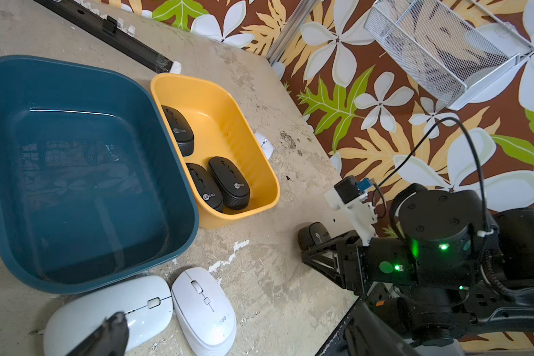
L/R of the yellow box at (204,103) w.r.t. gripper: left
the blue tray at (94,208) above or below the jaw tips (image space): above
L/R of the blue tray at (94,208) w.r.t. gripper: left
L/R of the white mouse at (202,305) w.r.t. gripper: left
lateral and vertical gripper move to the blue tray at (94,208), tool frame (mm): left 175, down 48
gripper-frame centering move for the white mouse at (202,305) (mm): left 48, down 135
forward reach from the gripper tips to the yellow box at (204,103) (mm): 408
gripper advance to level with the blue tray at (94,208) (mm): 171
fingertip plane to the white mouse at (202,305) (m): 0.12
